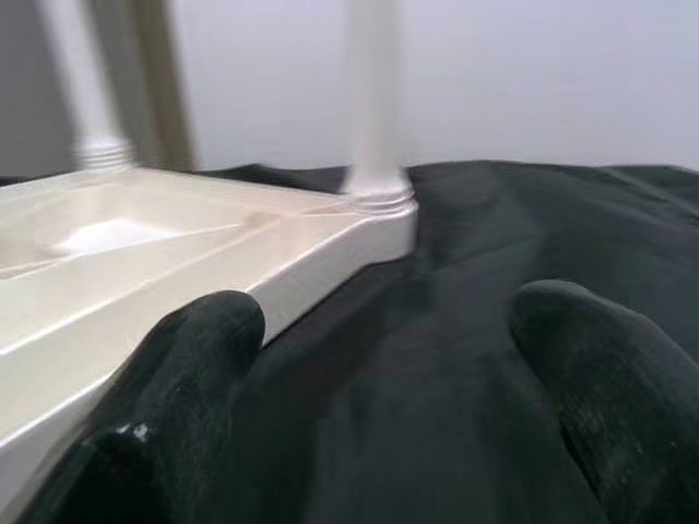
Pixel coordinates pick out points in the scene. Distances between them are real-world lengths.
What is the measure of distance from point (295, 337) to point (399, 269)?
10.0 centimetres

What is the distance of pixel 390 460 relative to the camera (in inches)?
5.74

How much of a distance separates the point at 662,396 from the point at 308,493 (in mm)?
105

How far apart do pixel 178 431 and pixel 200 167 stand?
1.916 ft

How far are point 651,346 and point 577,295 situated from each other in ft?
0.059

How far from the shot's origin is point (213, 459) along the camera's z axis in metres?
0.070

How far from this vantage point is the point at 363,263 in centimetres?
27.3

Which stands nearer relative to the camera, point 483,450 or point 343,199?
point 483,450

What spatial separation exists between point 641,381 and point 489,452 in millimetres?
93

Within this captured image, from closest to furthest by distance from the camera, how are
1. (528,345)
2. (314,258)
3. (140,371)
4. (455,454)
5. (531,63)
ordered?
(140,371) < (528,345) < (455,454) < (314,258) < (531,63)

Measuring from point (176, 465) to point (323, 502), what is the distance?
0.083 metres

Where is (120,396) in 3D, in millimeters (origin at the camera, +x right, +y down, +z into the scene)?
(-32, 19, 61)

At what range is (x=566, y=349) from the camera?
78mm

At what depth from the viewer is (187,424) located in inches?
2.53

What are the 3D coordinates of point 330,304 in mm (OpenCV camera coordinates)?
(-11, 26, 247)

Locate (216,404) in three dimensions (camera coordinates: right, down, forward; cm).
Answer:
(-2.2, 2.4, 7.2)

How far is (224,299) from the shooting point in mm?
91

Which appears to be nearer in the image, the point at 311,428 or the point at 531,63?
the point at 311,428

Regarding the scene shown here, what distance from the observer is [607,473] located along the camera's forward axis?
0.067 meters

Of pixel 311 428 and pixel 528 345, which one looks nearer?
pixel 528 345

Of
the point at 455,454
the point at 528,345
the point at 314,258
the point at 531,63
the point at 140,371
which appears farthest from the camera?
the point at 531,63

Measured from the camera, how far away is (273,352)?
0.677 feet

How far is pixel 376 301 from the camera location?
253 mm
